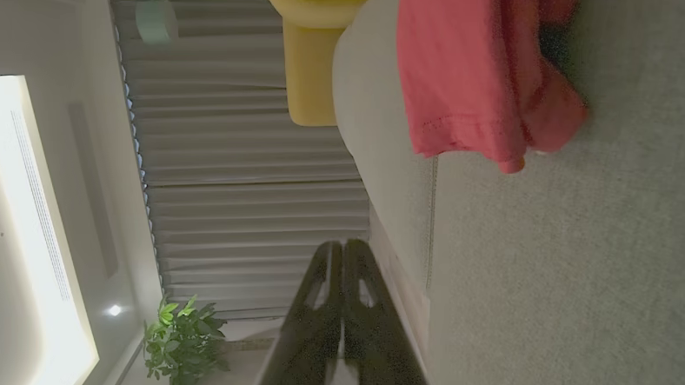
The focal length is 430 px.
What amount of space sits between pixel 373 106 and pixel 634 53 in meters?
0.76

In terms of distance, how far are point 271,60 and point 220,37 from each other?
440 millimetres

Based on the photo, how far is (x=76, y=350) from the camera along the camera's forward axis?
2.97 meters

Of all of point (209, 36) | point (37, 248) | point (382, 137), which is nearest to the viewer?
point (382, 137)

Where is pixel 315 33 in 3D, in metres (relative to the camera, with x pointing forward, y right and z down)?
(2.709, -0.164, -0.981)

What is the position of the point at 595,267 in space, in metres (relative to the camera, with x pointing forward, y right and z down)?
(0.173, 0.103, 0.031)

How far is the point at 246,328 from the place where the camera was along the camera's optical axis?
422.9 cm

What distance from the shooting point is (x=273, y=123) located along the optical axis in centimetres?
376.9

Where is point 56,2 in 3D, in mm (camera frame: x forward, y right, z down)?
(3105, -2061, -1376)

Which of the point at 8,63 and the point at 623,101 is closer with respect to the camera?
the point at 623,101

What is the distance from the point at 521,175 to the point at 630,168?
75 mm

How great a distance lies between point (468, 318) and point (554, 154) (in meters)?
0.15

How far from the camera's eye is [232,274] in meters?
4.15

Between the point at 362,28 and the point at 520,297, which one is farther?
the point at 362,28

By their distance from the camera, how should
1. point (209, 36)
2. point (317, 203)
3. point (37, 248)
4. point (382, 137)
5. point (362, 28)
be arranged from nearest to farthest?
point (382, 137)
point (362, 28)
point (37, 248)
point (209, 36)
point (317, 203)

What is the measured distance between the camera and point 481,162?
11.25 inches

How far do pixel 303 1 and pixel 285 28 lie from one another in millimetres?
1262

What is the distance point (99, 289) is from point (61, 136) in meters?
1.28

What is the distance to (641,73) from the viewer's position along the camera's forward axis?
150 mm

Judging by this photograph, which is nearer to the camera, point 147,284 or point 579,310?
point 579,310

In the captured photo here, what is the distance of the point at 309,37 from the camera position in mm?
2718

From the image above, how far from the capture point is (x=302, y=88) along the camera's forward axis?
2822mm

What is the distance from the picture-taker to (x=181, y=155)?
3.78 metres
